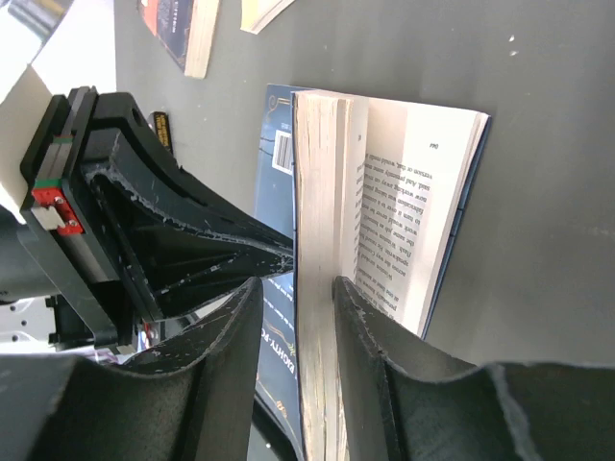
range to point column 324, row 310 - 16.2 centimetres
distance from camera to point column 146, row 152 - 14.9 centimetres
line length point column 519, row 303 to point column 428, row 172 - 6.2 centimetres
est. distance point column 231, row 247 to point column 324, row 310 - 5.6 centimetres
measured depth of point column 285, row 295 - 23.4 centimetres
point-to-point distance point column 146, row 152–point column 285, row 295 - 12.2 centimetres
point column 231, row 247 depth value - 18.4 centimetres
